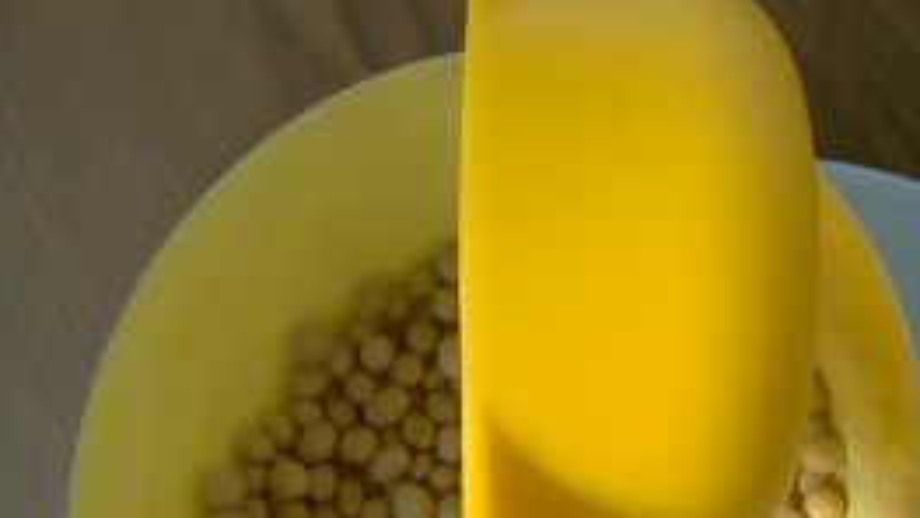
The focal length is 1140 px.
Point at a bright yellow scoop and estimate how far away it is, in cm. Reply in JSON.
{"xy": [638, 187], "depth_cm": 10.0}
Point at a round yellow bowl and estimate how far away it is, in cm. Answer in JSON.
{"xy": [327, 208], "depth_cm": 18.2}
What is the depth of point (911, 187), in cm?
18.1
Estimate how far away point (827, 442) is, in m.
0.162
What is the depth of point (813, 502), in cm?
16.2
